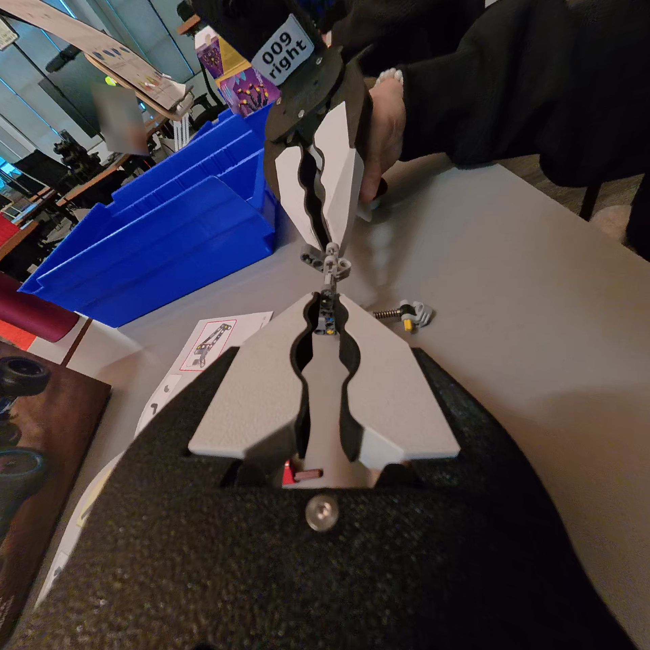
* **the point at x=571, y=517 or the point at x=489, y=45 nearer camera:** The point at x=571, y=517
* **estimated 3D distance, the point at x=133, y=327 to the point at x=571, y=517:** 45.0 cm
* **estimated depth of the point at x=562, y=82:** 19.5 cm
* **distance camera to the point at x=494, y=338:** 16.1 cm
* **the point at x=302, y=173 distance from lens:** 18.9 cm
* **nearest pick (the point at x=316, y=413, the point at x=133, y=327):** The point at x=316, y=413
